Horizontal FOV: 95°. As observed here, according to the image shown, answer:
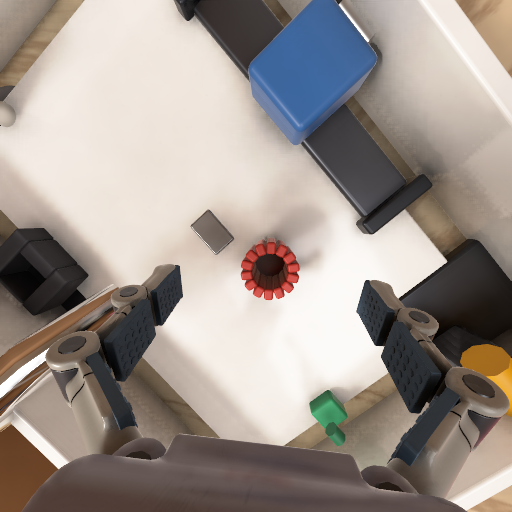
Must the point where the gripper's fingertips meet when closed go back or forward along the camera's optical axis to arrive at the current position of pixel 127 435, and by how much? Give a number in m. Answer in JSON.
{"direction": "back", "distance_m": 0.076}

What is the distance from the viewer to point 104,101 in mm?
200

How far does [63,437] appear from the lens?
16.8 centimetres

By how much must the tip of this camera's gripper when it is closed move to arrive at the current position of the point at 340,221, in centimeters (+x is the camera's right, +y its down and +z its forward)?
(6.6, -4.9, 6.4)

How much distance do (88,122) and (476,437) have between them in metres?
0.30

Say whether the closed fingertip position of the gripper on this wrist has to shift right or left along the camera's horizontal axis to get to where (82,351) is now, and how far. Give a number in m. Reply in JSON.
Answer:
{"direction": "left", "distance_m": 0.066}

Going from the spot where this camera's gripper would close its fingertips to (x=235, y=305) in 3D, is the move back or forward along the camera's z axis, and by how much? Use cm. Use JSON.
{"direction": "forward", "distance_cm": 8.1}

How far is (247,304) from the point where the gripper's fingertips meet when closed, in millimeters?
86

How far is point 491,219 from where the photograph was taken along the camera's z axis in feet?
0.56

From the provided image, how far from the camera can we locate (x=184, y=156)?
0.666ft

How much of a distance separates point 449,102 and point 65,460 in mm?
338

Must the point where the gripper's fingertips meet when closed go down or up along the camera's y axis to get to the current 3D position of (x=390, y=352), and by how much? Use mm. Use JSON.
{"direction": "down", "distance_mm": 23}

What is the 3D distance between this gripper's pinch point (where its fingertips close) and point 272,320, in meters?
0.09

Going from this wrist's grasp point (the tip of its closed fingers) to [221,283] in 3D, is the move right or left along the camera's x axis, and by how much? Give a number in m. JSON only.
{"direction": "left", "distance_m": 0.040}

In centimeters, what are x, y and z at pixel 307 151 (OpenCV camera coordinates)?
(4.3, -8.8, 19.5)

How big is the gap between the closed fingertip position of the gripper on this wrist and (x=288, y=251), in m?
0.04

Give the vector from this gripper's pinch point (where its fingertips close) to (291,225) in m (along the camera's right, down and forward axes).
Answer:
(0.024, -0.046, 0.067)

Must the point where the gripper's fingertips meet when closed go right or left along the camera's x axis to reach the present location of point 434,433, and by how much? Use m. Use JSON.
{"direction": "right", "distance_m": 0.039}

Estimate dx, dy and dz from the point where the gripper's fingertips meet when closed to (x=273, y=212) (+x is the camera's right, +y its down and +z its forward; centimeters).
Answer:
(0.8, -5.7, 6.7)

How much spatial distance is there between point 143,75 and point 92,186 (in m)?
0.10
